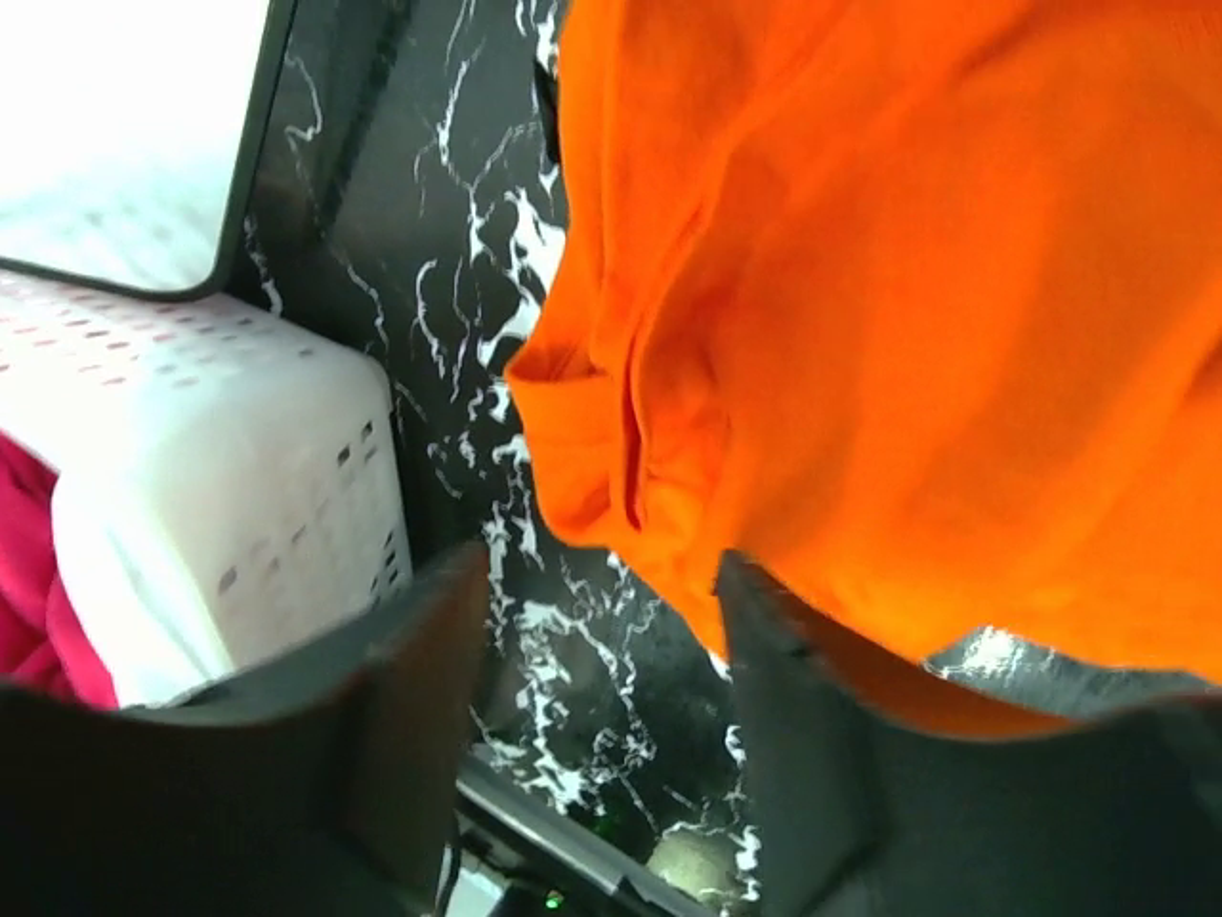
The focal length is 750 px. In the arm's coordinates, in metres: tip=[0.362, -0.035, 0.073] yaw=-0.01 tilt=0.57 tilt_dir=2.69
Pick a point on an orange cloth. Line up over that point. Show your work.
Orange cloth: pixel (881, 325)
Going straight down, the gripper lands at: (678, 475)
Gap right in the picture ~ 0.035 m
Gap up in the picture ~ 0.042 m
Picture right, in the arm's axes = (cos(yaw), sin(yaw)) = (cos(-0.01), sin(-0.01)) = (1.000, -0.010)
Picture up, in the arm's axes = (-sin(yaw), cos(yaw)) = (0.010, 1.000)
Move = gap right * picture right + gap up * picture up = 0.035 * (1.000, -0.010) + 0.042 * (0.010, 1.000) = (0.035, 0.042) m
Goal = tip + move = (0.362, -0.035) + (0.035, 0.042) = (0.397, 0.007) m
Distance to move = sqrt(0.035**2 + 0.042**2) = 0.055 m
Lined up before moving (within 0.02 m)? 0.055 >= 0.02, so no
